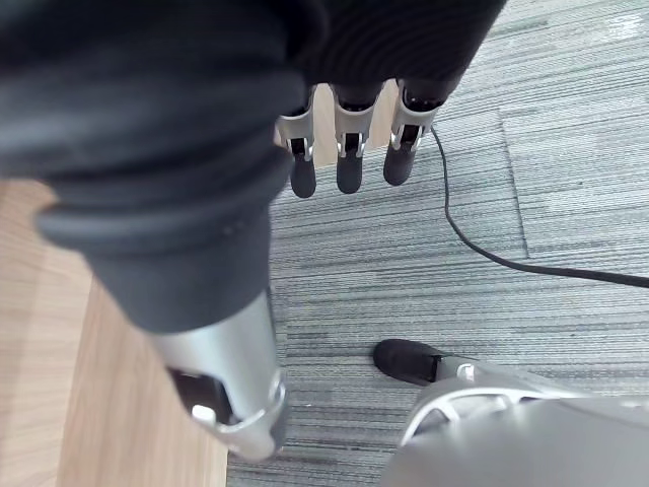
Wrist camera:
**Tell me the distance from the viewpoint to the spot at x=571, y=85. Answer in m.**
approx. 0.559 m

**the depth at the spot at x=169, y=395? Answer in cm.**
approx. 56.9 cm

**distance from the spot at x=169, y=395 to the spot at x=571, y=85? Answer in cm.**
approx. 94.3 cm

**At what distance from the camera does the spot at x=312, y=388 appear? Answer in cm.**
approx. 56.3 cm

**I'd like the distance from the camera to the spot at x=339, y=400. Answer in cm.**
approx. 54.4 cm

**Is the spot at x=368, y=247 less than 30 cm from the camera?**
no

